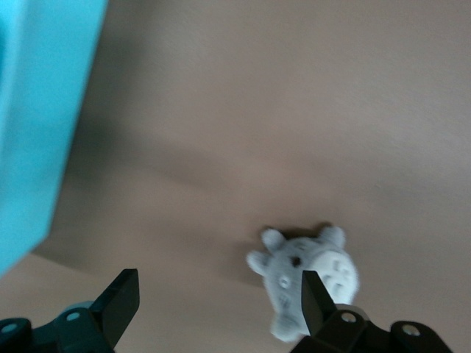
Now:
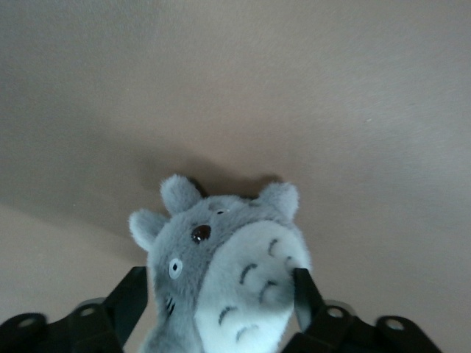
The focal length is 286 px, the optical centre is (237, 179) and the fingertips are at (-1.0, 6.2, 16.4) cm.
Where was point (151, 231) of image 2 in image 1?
[263, 263]
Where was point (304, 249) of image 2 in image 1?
[352, 265]
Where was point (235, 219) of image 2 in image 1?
[312, 252]
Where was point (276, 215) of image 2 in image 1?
[333, 247]
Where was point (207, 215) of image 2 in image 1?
[295, 251]
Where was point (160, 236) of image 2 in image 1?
[271, 265]
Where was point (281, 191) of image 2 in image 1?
[333, 232]
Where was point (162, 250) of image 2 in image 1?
[274, 273]
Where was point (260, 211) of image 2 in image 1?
[324, 245]
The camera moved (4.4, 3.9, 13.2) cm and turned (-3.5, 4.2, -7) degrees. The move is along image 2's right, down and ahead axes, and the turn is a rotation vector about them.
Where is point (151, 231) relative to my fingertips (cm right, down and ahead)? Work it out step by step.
In image 1: (263, 263)
Lens distortion: small
With the camera's turn undone = (263, 263) rotated by (3.5, -4.2, 7) degrees = (233, 245)
Parallax in x = 233 - 151 = 82 px
Pixels from centre = 233 - 237 = -4 px
Depth = (focal length * move right - pixels from centre * move ahead) / parallax = (286 * 4.4 - (-4) * 13.2) / 82 = (1258.4 - (-52.8)) / 82 = 1311.2 / 82 = 16.0 cm
Right of the camera = (x - centre x) * depth / focal length = (151 - 237) * 16.0 / 286 = -4.8 cm
Down from the camera = (y - centre y) * depth / focal length = (231 - 179) * 16.0 / 286 = 2.9 cm
From the fingertips = (right, down, depth) - fingertips = (-4.8, 2.9, 16.0) - (-1.0, 6.2, 16.4) = (-3.8, -3.3, -0.4) cm
Between the fingers? no
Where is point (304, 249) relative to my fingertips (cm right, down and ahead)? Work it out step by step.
In image 1: (352, 265)
Lens distortion: small, but the parallax is too slight for a reliable depth
Depth by eye: about 15.7 cm
Right of the camera = (x - centre x) * depth / focal length = (304 - 237) * 15.7 / 286 = 3.7 cm
Down from the camera = (y - centre y) * depth / focal length = (249 - 179) * 15.7 / 286 = 3.8 cm
From the fingertips = (right, down, depth) - fingertips = (3.7, 3.8, 15.7) - (-1.0, 6.2, 16.4) = (4.7, -2.4, -0.7) cm
Between the fingers? no
